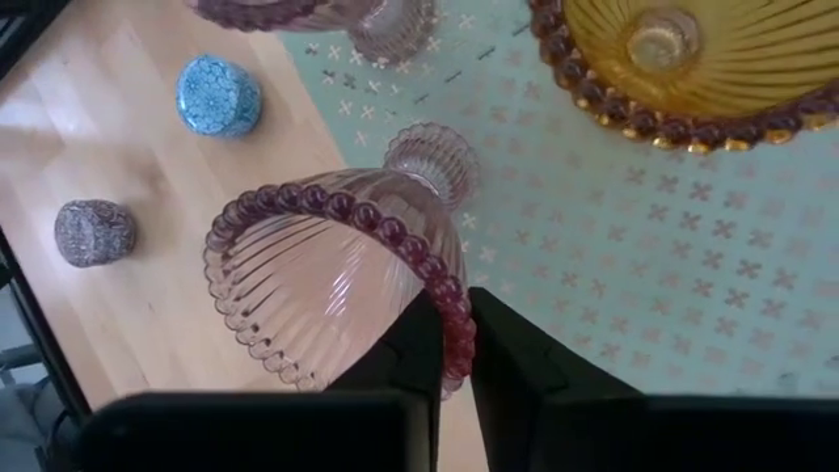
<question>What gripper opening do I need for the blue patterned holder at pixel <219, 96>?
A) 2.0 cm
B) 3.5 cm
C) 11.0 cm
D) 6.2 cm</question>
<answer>D</answer>
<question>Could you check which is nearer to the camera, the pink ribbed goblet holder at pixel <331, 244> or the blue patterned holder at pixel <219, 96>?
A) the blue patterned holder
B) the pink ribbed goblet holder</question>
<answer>B</answer>
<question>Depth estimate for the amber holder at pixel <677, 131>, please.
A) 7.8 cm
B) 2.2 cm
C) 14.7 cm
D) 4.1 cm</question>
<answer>A</answer>
